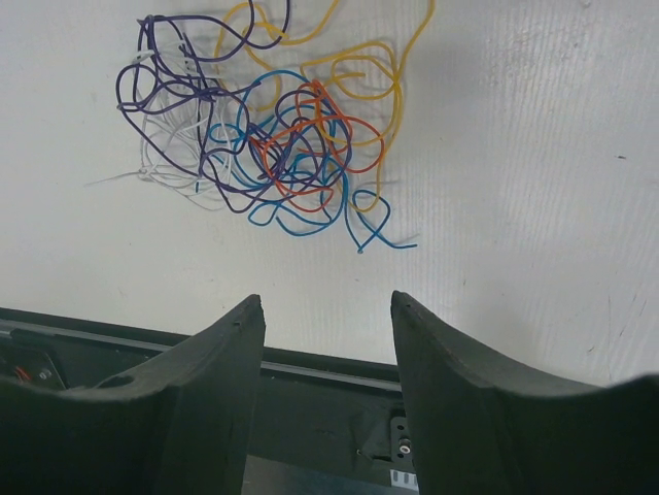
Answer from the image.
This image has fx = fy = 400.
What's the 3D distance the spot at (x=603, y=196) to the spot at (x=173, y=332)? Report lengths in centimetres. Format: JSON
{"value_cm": 38.7}
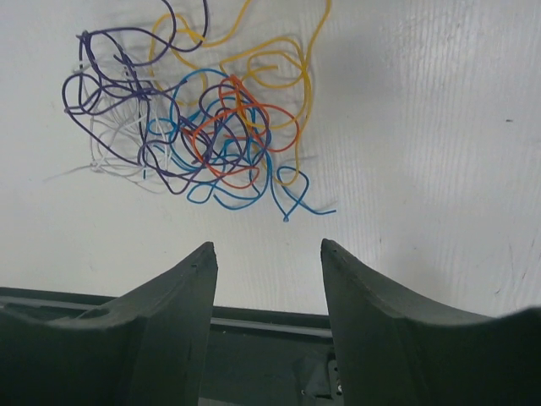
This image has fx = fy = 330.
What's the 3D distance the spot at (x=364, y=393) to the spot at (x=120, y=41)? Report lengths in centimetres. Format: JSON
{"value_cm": 28.3}
